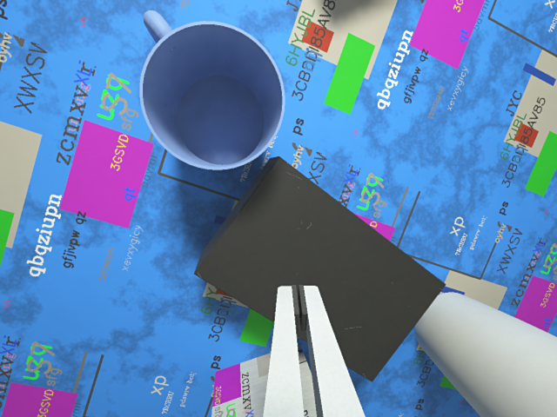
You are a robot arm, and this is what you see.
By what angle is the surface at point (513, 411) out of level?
88 degrees.

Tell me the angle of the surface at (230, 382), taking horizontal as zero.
90 degrees.

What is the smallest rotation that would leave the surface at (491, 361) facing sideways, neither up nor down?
3 degrees.

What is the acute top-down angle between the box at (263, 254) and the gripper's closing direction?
37 degrees.

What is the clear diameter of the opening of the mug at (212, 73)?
72 mm.

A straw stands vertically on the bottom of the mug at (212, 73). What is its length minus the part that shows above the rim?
79 mm.

